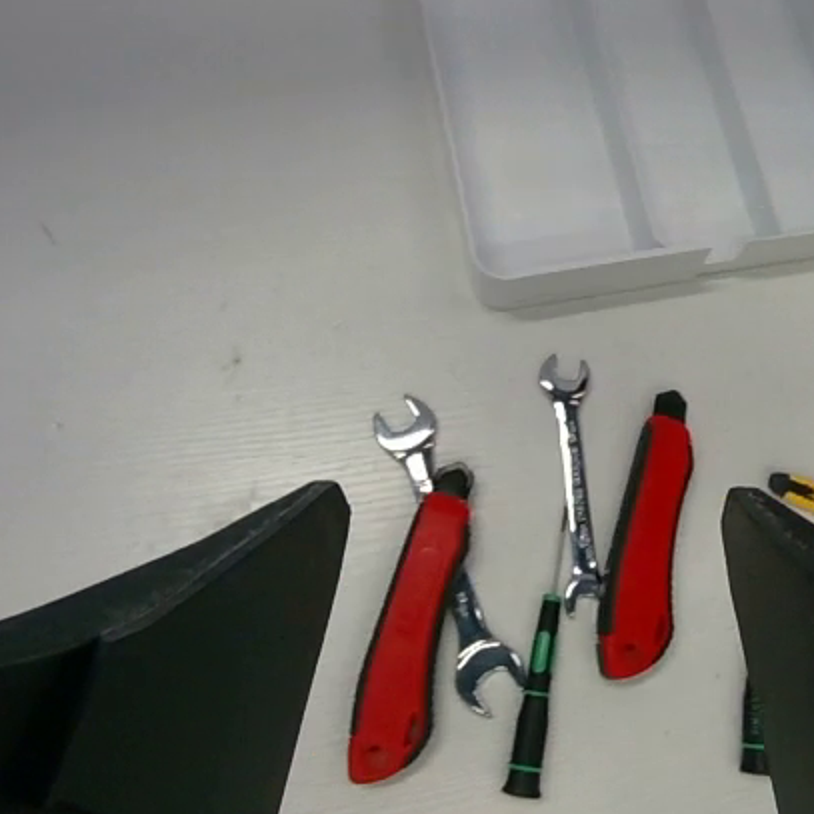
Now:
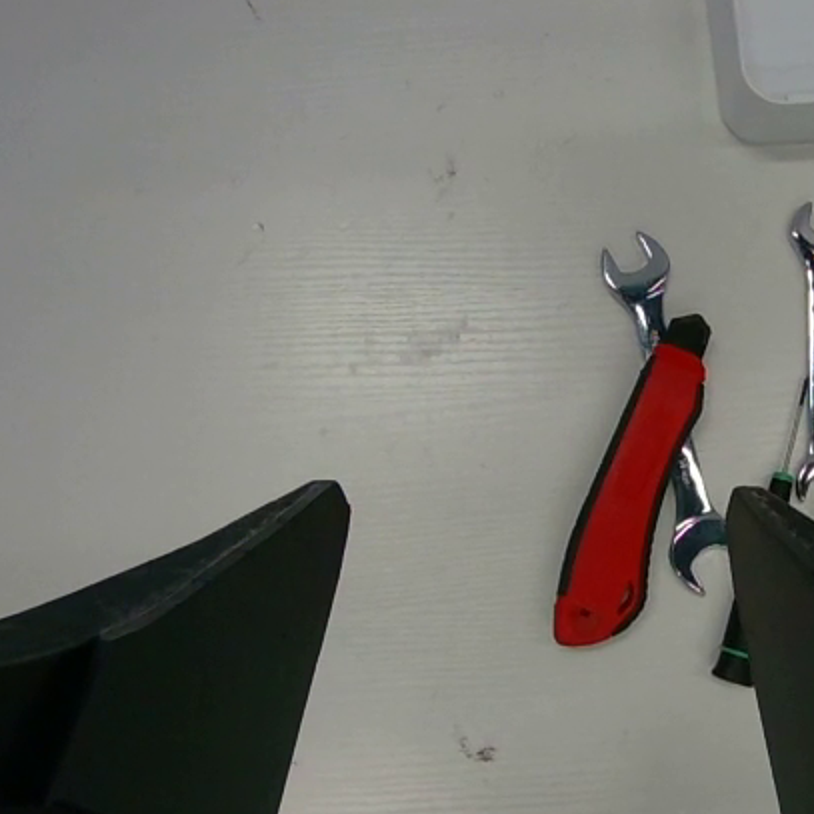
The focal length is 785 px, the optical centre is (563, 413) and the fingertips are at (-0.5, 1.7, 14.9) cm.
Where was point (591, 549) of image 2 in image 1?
[378, 687]
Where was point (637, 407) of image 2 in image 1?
[410, 551]
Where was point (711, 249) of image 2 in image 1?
[471, 403]
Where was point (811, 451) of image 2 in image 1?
[576, 570]
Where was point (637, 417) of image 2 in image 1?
[411, 560]
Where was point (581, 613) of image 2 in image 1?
[371, 749]
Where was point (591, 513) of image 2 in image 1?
[375, 653]
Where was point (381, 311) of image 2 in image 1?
[175, 490]
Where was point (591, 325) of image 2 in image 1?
[368, 481]
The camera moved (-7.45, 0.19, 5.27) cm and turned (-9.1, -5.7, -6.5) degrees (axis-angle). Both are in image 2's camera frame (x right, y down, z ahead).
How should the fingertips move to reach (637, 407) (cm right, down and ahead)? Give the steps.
In image 1: (410, 551)
Lens distortion: small
With the camera's turn undone = (410, 551) rotated by (9.1, 5.7, 6.5) degrees = (484, 411)
Shift in x = 484 − 637 = -153 px
Pixels from centre = 484 − 563 = -79 px
Depth = (focal length × move right − pixels from centre × move ahead) / shift = (785 × (-7.45) − (-79) × 5.27) / (-153) = (-5848.25 − (-416.33)) / (-153) = -5431.92 / (-153) = 35.5 cm
Right of the camera = (x − centre x) × depth / focal length = (637 − 563) × 35.5 / 785 = 3.3 cm
Down from the camera = (y − centre y) × depth / focal length = (407 − 413) × 35.5 / 785 = -0.3 cm
From the fingertips = (right, down, depth) − fingertips = (3.3, -0.3, 35.5) − (-0.5, 1.7, 14.9) = (3.8, -2.0, 20.6) cm
Would the fingertips close on that exact spot? no
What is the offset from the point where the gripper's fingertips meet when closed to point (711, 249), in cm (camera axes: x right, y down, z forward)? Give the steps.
In image 1: (471, 403)
Lens distortion: small
With the camera's turn undone = (471, 403) rotated by (9.1, 5.7, 6.5) degrees = (558, 272)
Shift in x = 558 − 711 = -153 px
Pixels from centre = 558 − 563 = -5 px
Depth = (focal length × move right − pixels from centre × move ahead) / shift = (785 × (-7.45) − (-5) × 5.27) / (-153) = (-5848.25 − (-26.35)) / (-153) = -5821.9 / (-153) = 38.1 cm
Right of the camera = (x − centre x) × depth / focal length = (711 − 563) × 38.1 / 785 = 7.2 cm
Down from the camera = (y − centre y) × depth / focal length = (249 − 413) × 38.1 / 785 = -8.0 cm
From the fingertips = (right, down, depth) − fingertips = (7.2, -8.0, 38.1) − (-0.5, 1.7, 14.9) = (7.7, -9.7, 23.2) cm
Would the fingertips close on that exact spot? no
